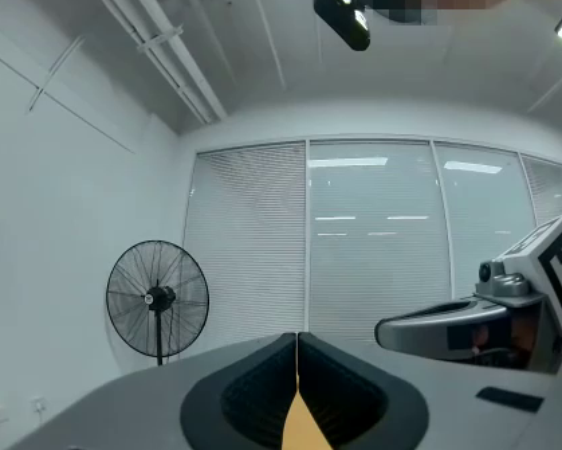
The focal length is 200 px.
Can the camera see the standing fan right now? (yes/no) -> yes
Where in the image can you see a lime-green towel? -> no lime-green towel in view
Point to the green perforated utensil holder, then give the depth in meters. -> can't see any green perforated utensil holder
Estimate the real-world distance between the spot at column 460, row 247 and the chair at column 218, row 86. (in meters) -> not found
